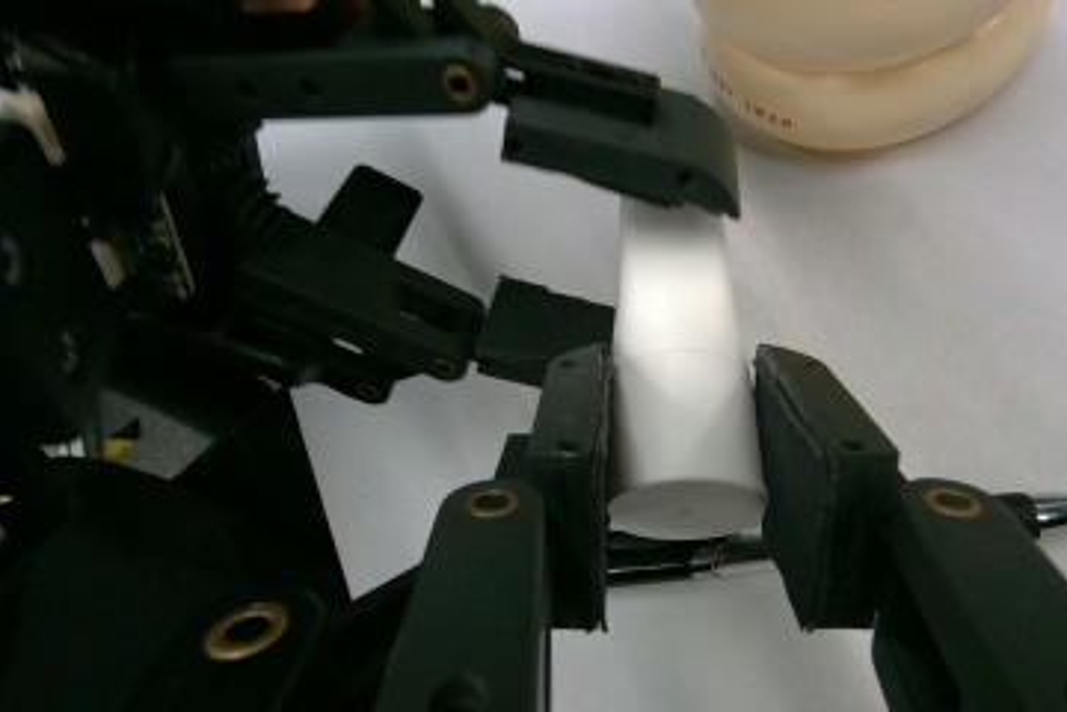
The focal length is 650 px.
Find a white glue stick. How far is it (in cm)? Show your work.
Pixel: (677, 298)
Endpoints: (687, 535), (692, 209)
Size in the image = √((692 − 687)² + (535 − 209)²) = 326 px
Real size ≈ 4.9 cm
Distance = focal length × real size ÷ size in the image = 650 × 4.9 ÷ 326 = 9.8 cm
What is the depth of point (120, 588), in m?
0.23
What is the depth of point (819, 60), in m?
0.17
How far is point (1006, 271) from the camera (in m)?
0.18
